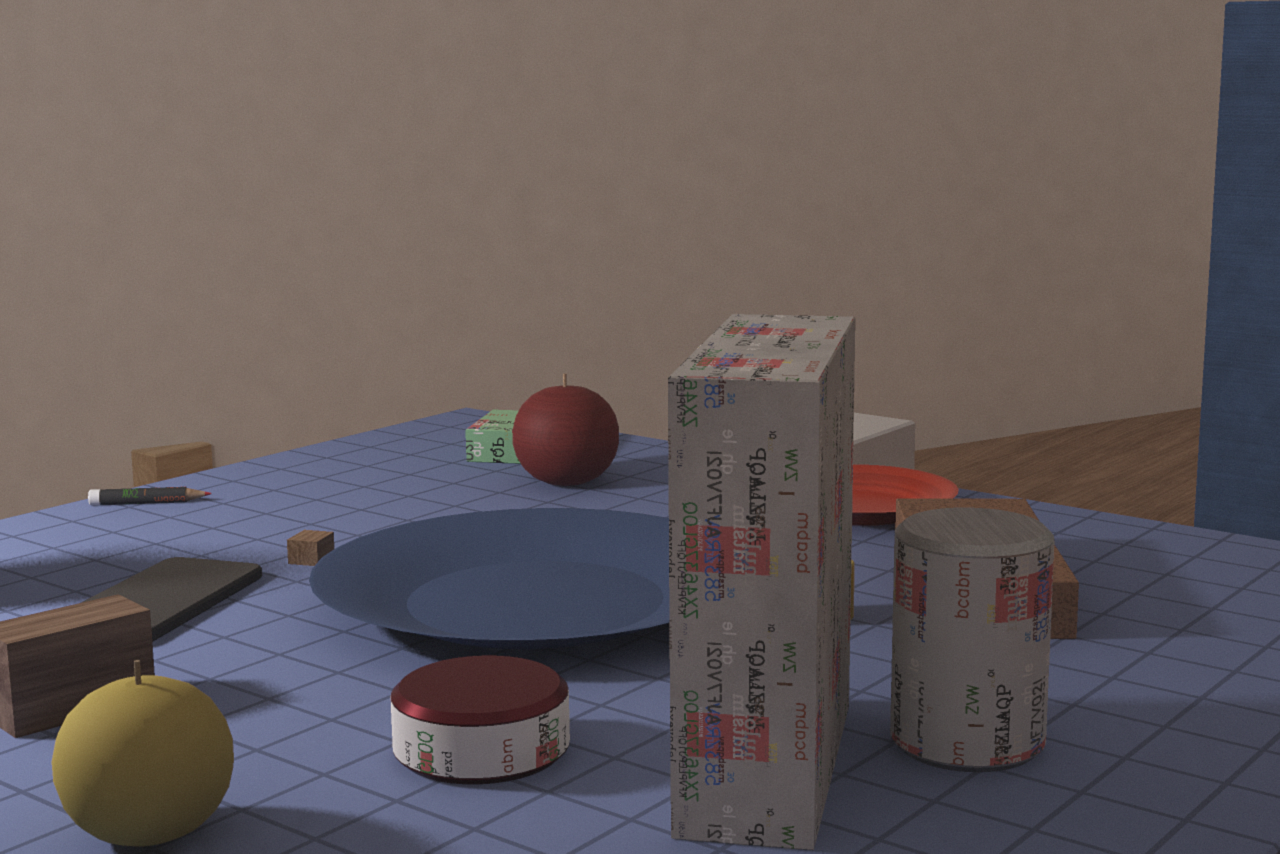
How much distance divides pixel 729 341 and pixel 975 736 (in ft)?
0.71

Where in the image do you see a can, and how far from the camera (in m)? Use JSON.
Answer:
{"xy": [480, 719], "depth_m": 0.802}

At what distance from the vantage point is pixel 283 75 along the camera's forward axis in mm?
3476

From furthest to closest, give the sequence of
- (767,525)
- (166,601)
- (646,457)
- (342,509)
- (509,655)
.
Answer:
(646,457) → (342,509) → (166,601) → (509,655) → (767,525)

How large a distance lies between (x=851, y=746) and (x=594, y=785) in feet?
0.43

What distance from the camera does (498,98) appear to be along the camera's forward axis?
3711 mm

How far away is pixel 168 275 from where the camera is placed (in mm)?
3437

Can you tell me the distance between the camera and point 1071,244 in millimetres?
4579

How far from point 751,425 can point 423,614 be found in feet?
1.28

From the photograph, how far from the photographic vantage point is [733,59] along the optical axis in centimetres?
397.6

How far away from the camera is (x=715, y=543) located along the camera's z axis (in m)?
0.72

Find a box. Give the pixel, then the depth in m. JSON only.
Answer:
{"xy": [760, 576], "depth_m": 0.720}

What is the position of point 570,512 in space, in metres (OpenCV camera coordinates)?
(-0.047, 0.058, 1.189)

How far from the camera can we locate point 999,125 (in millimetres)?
4389

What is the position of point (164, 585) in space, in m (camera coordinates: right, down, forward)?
(-0.294, 0.098, 1.087)

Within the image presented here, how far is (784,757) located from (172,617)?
17.53 inches

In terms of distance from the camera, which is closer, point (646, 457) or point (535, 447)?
point (535, 447)

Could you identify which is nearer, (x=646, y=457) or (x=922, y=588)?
(x=922, y=588)

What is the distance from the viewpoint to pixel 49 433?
11.088 feet
